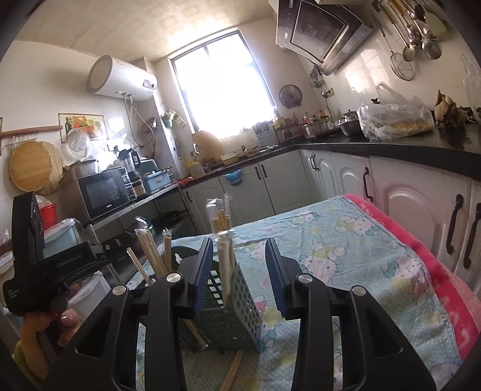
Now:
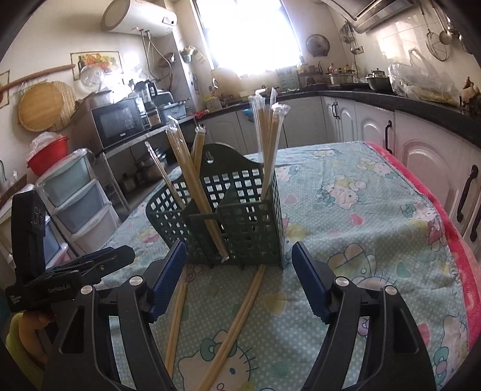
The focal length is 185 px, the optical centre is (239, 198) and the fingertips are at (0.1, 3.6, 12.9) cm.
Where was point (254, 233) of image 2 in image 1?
[226, 329]
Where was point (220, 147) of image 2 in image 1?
[187, 249]
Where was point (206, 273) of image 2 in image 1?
[190, 357]
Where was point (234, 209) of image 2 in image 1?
[202, 313]
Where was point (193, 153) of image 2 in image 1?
[163, 255]
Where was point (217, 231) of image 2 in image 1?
[193, 326]
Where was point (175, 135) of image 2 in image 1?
[144, 237]
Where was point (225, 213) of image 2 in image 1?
[195, 316]
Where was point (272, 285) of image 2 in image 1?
[249, 368]
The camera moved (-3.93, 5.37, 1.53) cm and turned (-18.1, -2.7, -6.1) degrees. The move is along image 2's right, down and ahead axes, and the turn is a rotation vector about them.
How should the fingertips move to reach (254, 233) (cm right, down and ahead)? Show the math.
Same point in image 1: (226, 329)
Lens distortion: too large to triangulate
Depth ≈ 21.3 cm
Right of the camera ≈ 1.8 cm
Down from the camera ≈ 4.2 cm
From the fingertips = (right, down, depth) − fingertips = (1.8, 4.2, 21.3) − (0.1, 3.6, 12.9) = (1.7, 0.6, 8.4) cm
If I closed now, would that point be between the fingertips? no
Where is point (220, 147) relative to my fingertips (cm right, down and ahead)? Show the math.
Same point in image 1: (187, 249)
Lens distortion: too large to triangulate
Depth ≈ 24.2 cm
Right of the camera = (x − centre x) × depth / focal length = (220 − 239) × 24.2 / 185 = -2.5 cm
Down from the camera = (y − centre y) × depth / focal length = (147 − 198) × 24.2 / 185 = -6.7 cm
From the fingertips = (right, down, depth) − fingertips = (-2.5, -6.7, 24.2) − (0.1, 3.6, 12.9) = (-2.6, -10.3, 11.3) cm
If I closed now, would that point be between the fingertips? no
